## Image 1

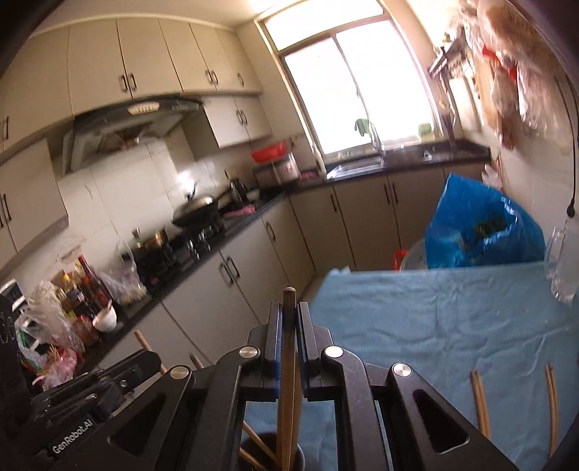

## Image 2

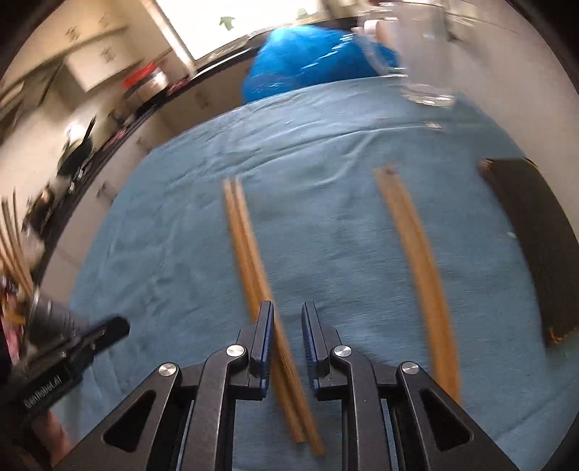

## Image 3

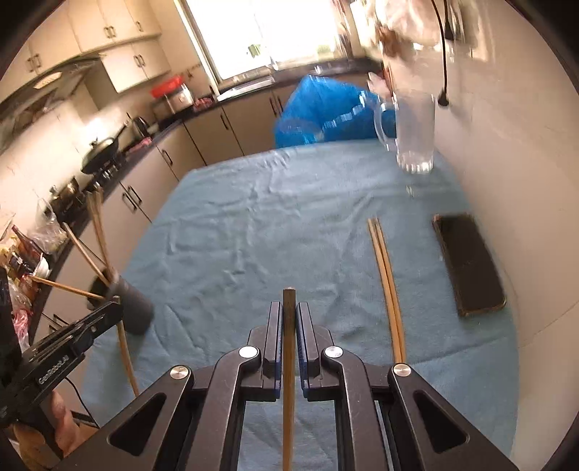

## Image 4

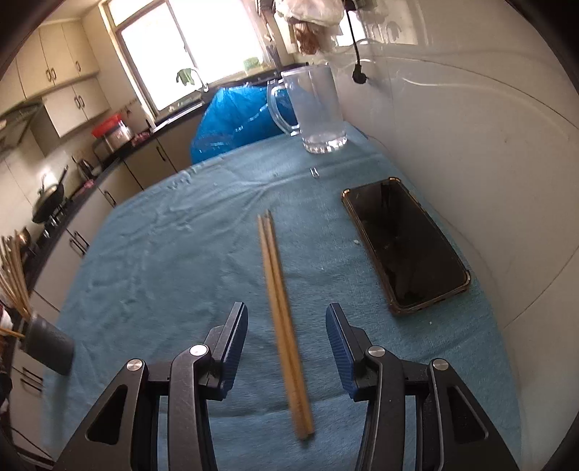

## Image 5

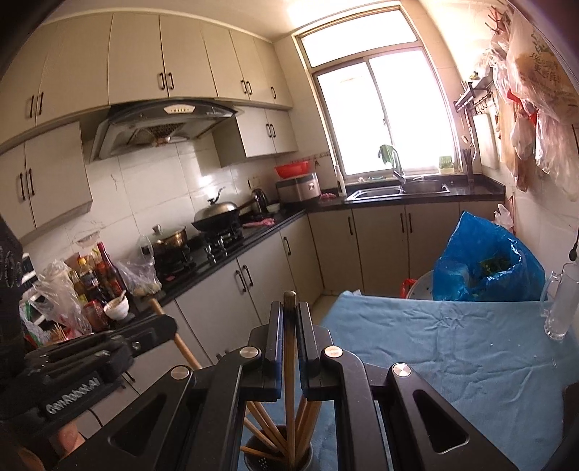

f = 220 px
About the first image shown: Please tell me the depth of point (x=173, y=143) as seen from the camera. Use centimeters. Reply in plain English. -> The camera is 137.1 centimeters from point (x=173, y=143).
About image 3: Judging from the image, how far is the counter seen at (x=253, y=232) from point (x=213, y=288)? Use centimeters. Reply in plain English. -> Best guess: 11.5 centimeters.
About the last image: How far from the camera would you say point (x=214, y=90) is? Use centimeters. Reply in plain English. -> Depth: 110.9 centimeters.
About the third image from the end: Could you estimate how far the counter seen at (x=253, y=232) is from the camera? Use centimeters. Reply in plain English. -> 37.2 centimeters.
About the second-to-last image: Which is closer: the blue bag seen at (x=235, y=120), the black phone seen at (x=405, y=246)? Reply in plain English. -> That's the black phone.
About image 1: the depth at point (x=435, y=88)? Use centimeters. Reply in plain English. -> I'd say 103.5 centimeters.
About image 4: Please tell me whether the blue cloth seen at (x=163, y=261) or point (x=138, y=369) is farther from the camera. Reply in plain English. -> That's the blue cloth seen at (x=163, y=261).
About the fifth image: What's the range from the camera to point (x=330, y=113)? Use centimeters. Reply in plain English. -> Looks like 179.5 centimeters.
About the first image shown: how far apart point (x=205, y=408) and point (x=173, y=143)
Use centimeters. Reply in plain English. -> Just about 176.8 centimeters.
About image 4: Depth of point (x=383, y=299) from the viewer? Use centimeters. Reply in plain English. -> I'd say 16.5 centimeters.
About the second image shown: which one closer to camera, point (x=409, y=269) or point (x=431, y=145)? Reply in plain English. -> It looks like point (x=409, y=269) is nearer.
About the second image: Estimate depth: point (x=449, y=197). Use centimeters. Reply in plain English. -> Around 12.9 centimeters.
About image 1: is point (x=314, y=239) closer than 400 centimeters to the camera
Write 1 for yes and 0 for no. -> 1
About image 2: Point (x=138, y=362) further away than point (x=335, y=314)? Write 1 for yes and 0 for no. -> 1
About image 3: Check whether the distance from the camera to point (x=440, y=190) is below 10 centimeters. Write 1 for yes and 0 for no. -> 0
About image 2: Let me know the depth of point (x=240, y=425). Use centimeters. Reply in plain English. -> 10.0 centimeters, roughly.
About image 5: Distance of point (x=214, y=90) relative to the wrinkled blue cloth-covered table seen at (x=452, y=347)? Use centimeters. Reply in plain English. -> Roughly 165.9 centimeters in a straight line.
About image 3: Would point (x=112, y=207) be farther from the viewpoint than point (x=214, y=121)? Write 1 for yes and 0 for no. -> 0
